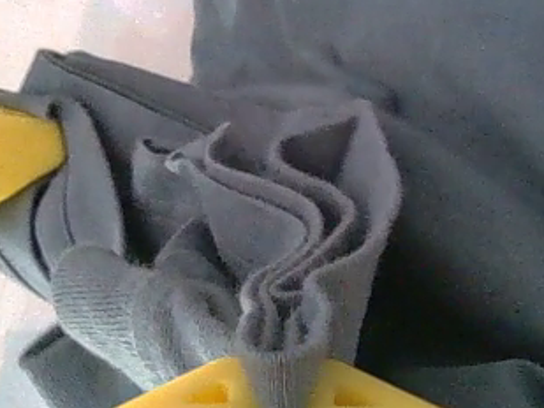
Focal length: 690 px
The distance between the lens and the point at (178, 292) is 0.128 m.
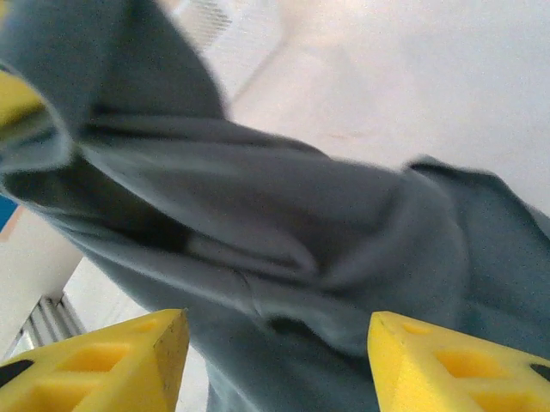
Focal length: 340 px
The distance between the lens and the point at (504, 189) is 0.266 m.
